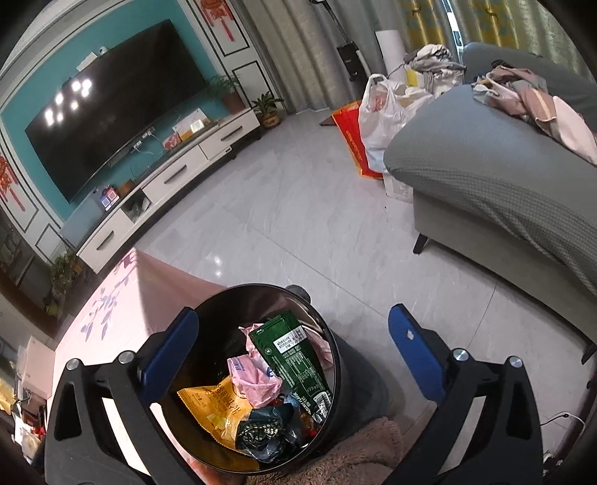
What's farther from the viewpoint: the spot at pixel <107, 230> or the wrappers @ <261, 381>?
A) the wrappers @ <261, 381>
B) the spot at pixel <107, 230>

B

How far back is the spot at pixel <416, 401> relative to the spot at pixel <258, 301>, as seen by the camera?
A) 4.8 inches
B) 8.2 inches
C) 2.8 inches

A

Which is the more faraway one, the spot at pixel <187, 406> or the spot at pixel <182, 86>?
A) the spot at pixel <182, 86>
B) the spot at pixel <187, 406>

A

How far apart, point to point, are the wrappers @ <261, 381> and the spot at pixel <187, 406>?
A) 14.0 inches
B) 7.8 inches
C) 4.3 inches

C

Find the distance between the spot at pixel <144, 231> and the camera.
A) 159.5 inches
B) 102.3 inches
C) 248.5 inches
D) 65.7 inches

D

